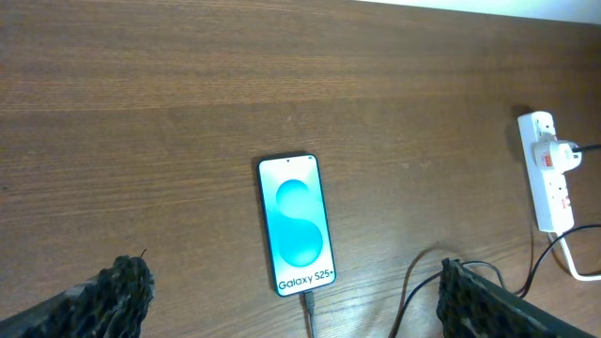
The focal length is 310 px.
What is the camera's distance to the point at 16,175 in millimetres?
279

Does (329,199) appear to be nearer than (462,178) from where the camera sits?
Yes

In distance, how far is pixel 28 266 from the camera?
10.78 inches

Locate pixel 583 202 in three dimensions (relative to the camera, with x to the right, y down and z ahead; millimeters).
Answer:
(545, 63, 581)

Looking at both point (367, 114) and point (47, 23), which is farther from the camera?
point (367, 114)

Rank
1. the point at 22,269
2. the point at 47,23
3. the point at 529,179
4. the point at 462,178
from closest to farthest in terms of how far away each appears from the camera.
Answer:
1. the point at 22,269
2. the point at 47,23
3. the point at 462,178
4. the point at 529,179

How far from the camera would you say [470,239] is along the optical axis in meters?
0.466

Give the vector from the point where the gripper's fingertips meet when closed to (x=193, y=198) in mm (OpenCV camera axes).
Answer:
(-116, -2, 237)

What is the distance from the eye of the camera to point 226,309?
1.080 ft

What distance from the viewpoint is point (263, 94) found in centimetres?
37.6

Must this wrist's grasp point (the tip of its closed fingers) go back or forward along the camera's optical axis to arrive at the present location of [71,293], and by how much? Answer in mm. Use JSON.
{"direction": "back", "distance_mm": 26}

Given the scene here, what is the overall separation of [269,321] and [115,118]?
276 mm

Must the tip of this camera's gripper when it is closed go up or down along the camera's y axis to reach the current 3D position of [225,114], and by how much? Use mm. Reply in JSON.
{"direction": "up", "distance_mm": 99}

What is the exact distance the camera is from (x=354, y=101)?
0.423 m

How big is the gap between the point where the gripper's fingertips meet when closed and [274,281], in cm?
27.0

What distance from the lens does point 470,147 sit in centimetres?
49.2

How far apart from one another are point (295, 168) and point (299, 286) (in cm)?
13.8

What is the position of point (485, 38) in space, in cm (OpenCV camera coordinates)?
(32.9, -23.4, 54.0)

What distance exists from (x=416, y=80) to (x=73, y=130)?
1.472ft

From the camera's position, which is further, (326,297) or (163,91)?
(326,297)

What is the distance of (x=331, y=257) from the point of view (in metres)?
0.370

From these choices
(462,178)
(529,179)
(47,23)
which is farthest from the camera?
(529,179)

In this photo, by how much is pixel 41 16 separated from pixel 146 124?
5.64 inches

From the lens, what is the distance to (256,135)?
0.366 meters

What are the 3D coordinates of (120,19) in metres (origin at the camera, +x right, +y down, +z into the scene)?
(-0.196, -0.164, 0.328)

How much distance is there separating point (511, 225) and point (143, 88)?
57.8cm

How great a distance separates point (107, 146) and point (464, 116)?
50.5 centimetres
